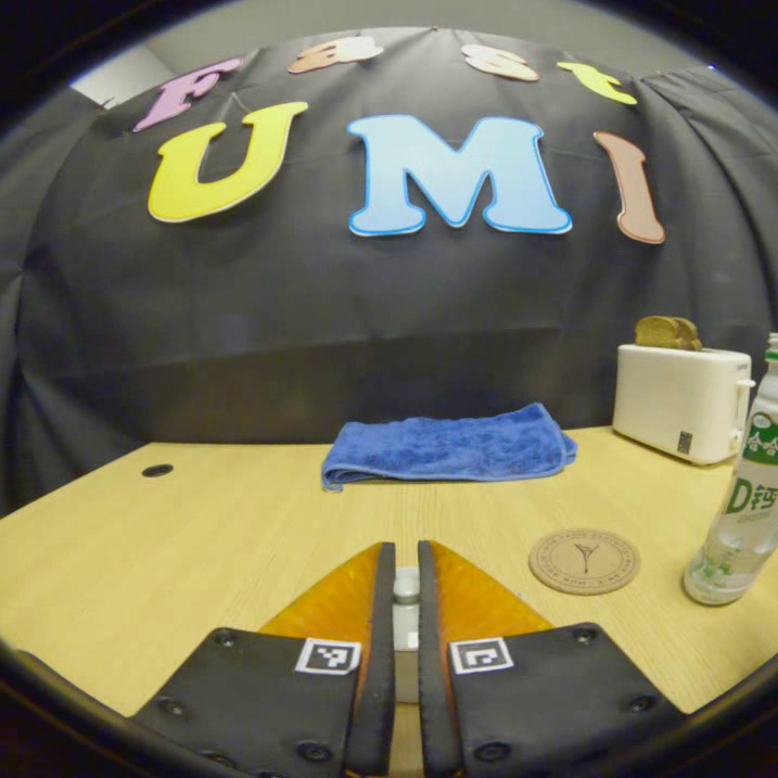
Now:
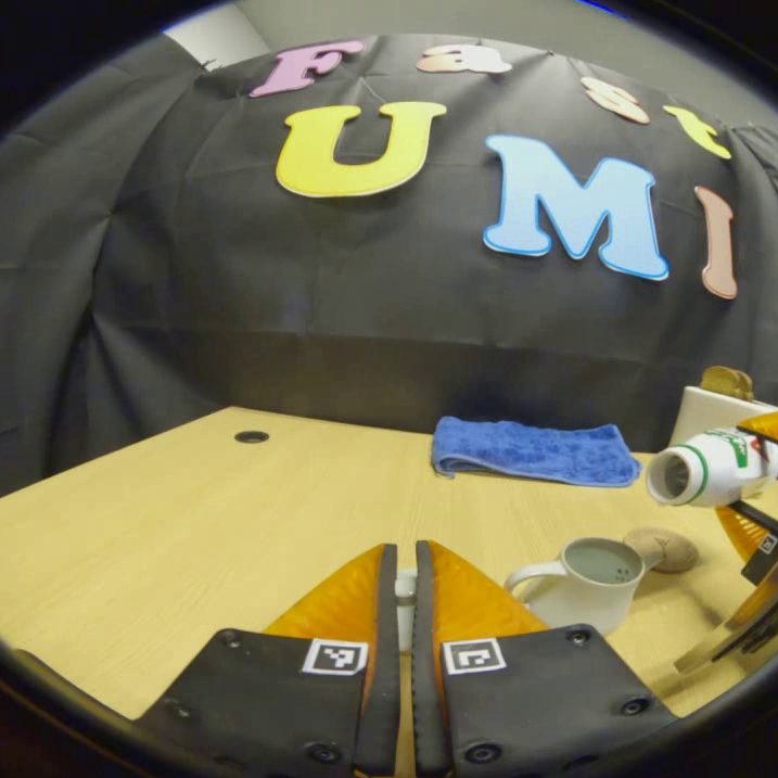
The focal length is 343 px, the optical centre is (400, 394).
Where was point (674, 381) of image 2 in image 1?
[606, 342]
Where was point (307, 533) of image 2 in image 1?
[172, 564]
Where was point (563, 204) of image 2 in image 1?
[436, 173]
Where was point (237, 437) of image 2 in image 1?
[144, 473]
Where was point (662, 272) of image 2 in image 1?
[564, 224]
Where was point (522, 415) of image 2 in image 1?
[436, 407]
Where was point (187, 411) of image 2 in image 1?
[112, 453]
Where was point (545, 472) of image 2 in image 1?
[447, 471]
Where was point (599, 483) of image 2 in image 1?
[517, 475]
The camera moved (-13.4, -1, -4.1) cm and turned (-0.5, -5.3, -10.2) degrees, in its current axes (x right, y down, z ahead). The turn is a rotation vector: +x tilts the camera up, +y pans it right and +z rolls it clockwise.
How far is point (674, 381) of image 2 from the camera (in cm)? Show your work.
In image 1: (606, 342)
Lens distortion: too large to triangulate
Estimated depth: about 55.8 cm
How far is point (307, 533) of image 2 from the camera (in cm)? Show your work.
In image 1: (172, 564)
Lens distortion: too large to triangulate
Estimated depth: about 30.0 cm
